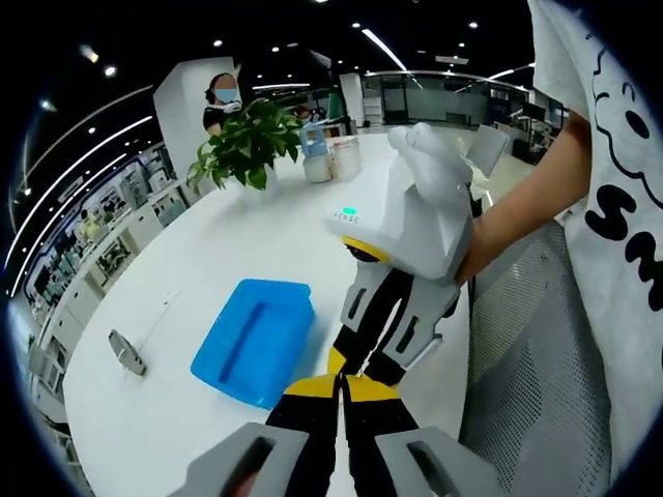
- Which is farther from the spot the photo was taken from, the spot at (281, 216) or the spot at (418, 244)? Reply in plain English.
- Between the spot at (281, 216) and the spot at (418, 244), the greater distance from the camera belongs to the spot at (281, 216).
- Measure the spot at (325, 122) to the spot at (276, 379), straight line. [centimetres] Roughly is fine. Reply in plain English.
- The distance from the spot at (325, 122) to the spot at (276, 379) is 192 cm.
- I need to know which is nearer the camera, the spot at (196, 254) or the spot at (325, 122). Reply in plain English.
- Of the spot at (325, 122) and the spot at (196, 254), the one nearer the lens is the spot at (196, 254).
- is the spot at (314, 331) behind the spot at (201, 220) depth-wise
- No
